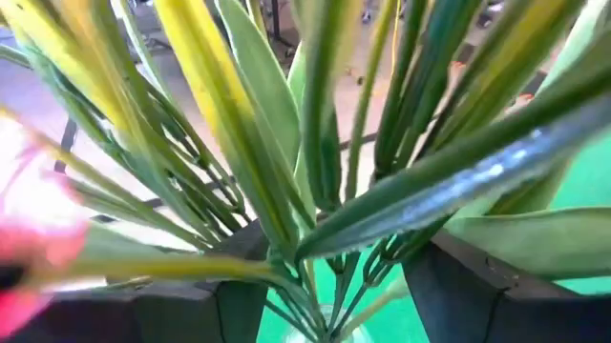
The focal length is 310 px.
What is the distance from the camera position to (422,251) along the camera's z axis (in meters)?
0.086

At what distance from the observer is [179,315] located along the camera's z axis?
0.046 m

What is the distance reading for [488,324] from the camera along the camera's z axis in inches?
2.38

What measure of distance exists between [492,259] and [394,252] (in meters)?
0.026

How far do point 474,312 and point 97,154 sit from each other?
7.610 feet

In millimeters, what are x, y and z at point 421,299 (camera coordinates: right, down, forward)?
(32, 36, 88)

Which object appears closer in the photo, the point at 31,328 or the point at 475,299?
the point at 31,328

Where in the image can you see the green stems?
(315, 191)

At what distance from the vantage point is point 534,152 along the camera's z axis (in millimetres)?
50

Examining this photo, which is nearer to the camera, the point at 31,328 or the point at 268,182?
the point at 31,328

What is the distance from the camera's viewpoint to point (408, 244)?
0.280 feet

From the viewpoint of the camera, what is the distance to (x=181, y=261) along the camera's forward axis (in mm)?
66

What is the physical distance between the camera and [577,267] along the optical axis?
0.288 feet

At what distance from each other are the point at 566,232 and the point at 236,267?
95 mm

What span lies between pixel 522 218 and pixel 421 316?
0.043 m

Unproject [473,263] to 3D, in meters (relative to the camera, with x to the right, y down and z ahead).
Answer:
(0.037, 0.020, 0.070)

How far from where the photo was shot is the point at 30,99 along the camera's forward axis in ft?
8.003

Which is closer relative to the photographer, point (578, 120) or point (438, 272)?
point (578, 120)
